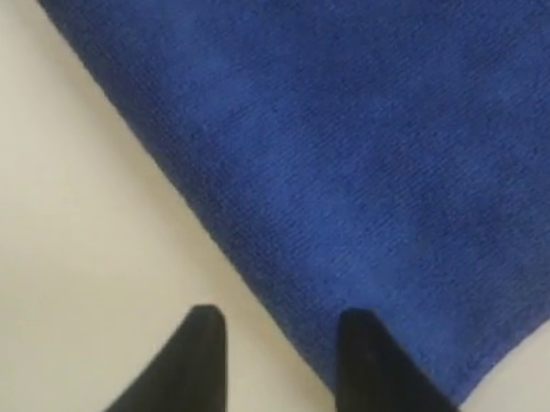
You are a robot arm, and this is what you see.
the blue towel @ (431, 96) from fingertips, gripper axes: Right 0.04 m / up 0.03 m / forward 0.05 m.
